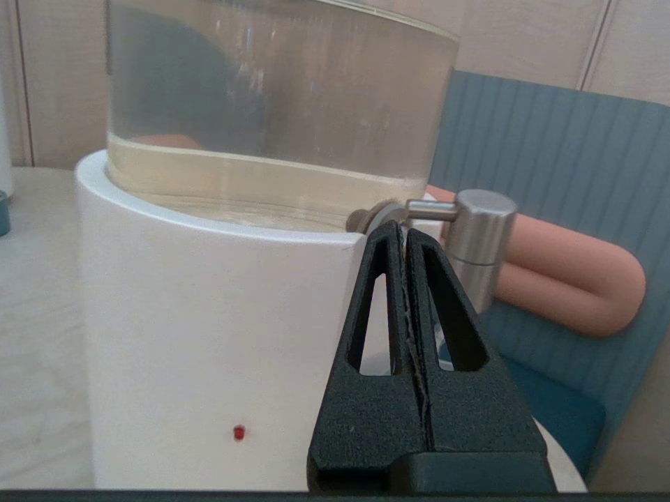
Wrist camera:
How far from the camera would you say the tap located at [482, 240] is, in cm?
18.4 cm
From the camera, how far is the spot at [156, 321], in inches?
8.6 in
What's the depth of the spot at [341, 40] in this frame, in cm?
19.5 cm
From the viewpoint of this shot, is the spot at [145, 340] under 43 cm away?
yes
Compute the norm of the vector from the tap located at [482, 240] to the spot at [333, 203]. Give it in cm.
7.5 cm
